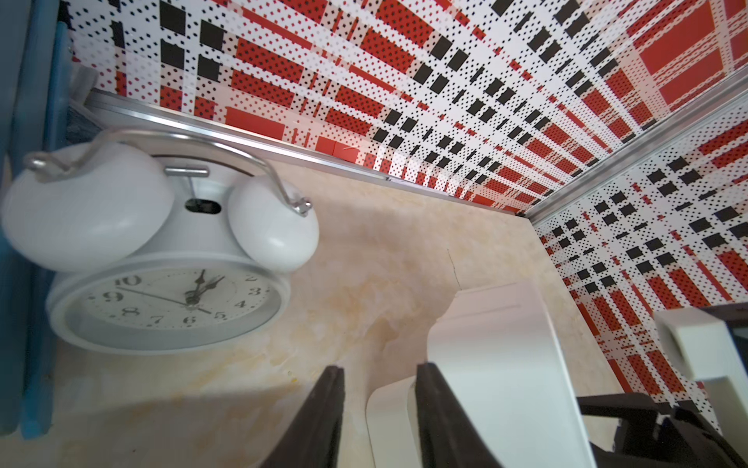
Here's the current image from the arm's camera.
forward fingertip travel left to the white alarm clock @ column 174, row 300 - 5 cm.
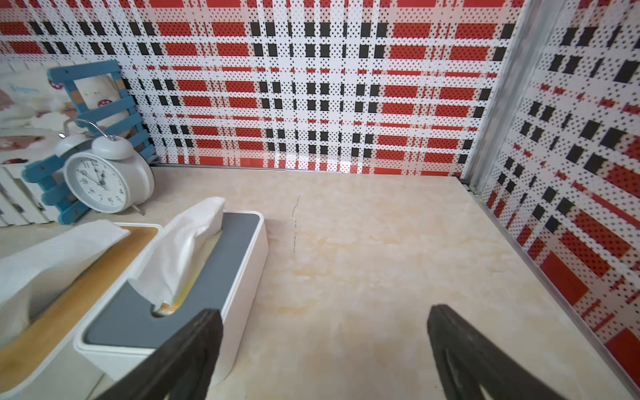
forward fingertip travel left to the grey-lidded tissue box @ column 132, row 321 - 7 cm.
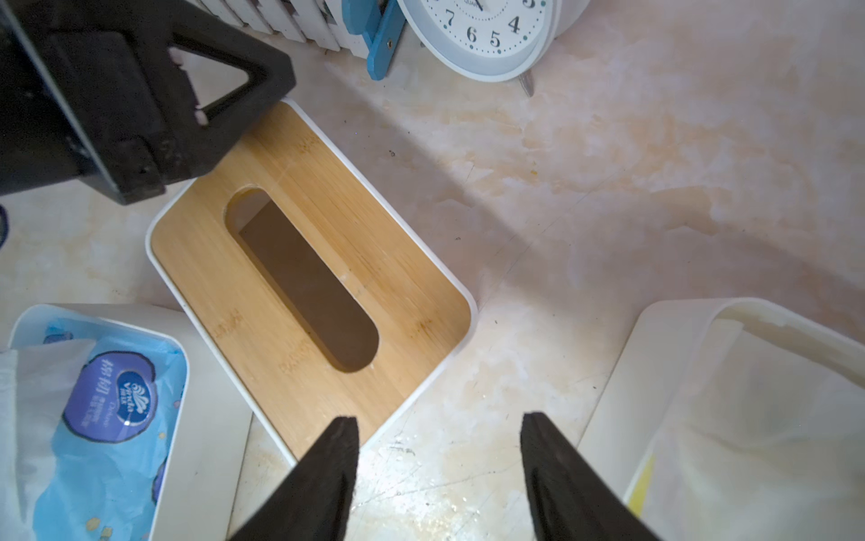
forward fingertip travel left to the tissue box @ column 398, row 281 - 7 cm.
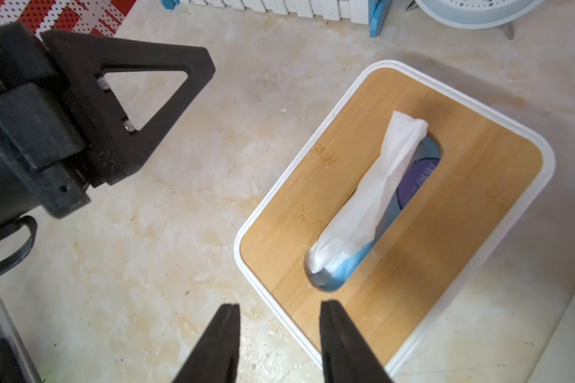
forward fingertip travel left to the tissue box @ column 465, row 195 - 7 cm.
